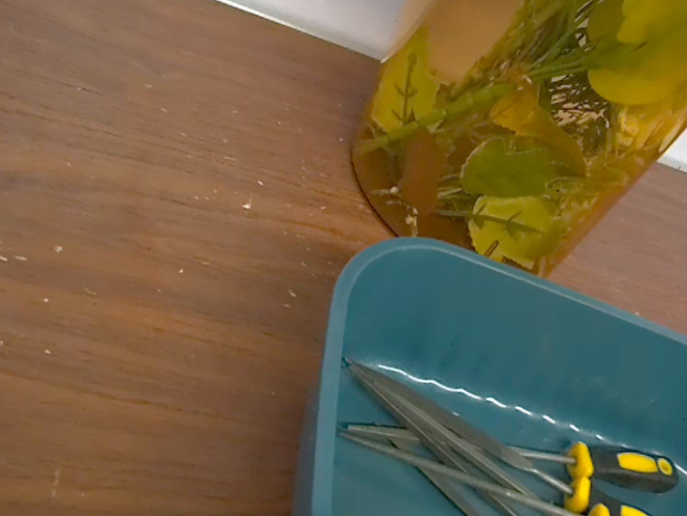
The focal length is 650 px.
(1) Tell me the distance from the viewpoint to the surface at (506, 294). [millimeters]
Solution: The surface at (506, 294) sits 262 mm from the camera.
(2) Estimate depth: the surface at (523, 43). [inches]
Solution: The distance between the lens and the surface at (523, 43) is 11.8 in.
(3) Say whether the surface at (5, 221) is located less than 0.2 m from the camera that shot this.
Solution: no
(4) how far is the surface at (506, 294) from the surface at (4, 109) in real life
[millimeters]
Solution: distance from the surface at (4, 109) to the surface at (506, 294) is roughly 234 mm
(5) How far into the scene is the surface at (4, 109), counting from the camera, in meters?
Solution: Seen from the camera, the surface at (4, 109) lies at a depth of 0.308 m.
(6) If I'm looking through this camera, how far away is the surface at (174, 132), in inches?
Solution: The z-distance from the camera to the surface at (174, 132) is 13.5 in.
